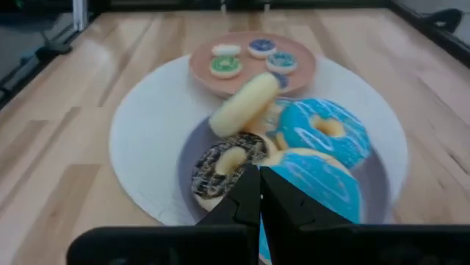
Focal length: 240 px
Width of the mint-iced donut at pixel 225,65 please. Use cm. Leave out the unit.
4.8

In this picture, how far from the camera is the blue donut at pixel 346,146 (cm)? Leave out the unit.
18.8

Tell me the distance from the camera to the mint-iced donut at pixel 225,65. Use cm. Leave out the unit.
36.5

